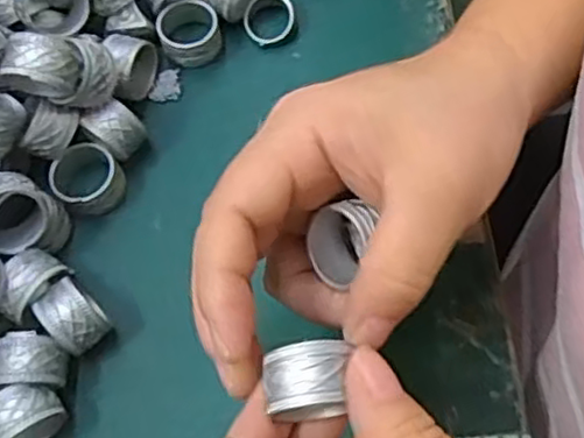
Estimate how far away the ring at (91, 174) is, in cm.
32.5
